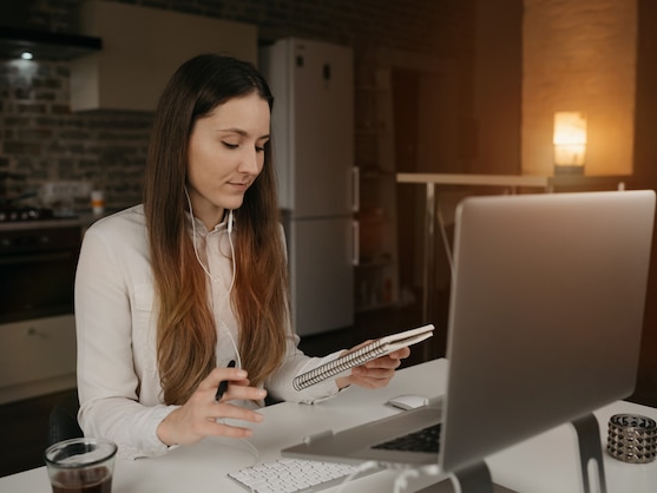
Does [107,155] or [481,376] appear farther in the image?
[107,155]

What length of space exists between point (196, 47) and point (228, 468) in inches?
151

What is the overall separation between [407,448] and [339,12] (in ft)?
17.8

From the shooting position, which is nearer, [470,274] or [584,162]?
[470,274]

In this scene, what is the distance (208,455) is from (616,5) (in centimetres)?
359

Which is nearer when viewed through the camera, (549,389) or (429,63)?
(549,389)

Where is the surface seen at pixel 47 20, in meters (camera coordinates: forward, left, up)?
(4.17, 1.70, 1.37)

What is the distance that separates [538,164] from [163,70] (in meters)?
2.38

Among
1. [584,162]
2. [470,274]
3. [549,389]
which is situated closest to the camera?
[470,274]

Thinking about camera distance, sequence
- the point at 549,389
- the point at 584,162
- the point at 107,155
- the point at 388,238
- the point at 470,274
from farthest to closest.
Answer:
the point at 388,238
the point at 107,155
the point at 584,162
the point at 549,389
the point at 470,274

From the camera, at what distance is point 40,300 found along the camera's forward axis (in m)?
3.73

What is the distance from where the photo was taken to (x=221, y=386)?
115 cm

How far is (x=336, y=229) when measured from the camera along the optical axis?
204 inches

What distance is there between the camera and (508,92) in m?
7.05

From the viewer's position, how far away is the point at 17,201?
13.3 ft

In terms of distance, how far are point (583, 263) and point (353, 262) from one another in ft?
14.9

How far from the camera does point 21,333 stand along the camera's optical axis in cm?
363

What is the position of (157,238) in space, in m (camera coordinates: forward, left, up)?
(1.42, 0.35, 0.02)

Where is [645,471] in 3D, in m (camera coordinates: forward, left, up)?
(1.09, -0.50, -0.35)

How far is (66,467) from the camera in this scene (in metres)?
0.87

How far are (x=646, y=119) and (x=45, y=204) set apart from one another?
3.59 meters

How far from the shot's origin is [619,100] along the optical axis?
378 centimetres

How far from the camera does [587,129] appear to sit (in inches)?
153
